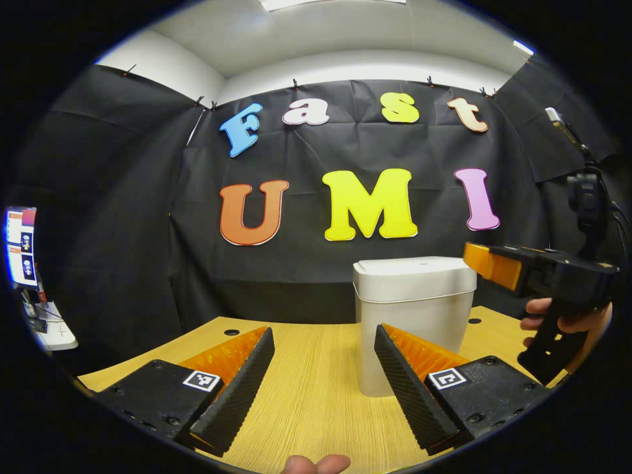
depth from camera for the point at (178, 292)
77.8 centimeters
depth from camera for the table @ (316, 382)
33.8 centimeters
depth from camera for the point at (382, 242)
73.8 centimeters
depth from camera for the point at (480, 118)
66.7 centimeters
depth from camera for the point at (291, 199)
79.1 centimeters
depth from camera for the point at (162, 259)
75.2 centimeters
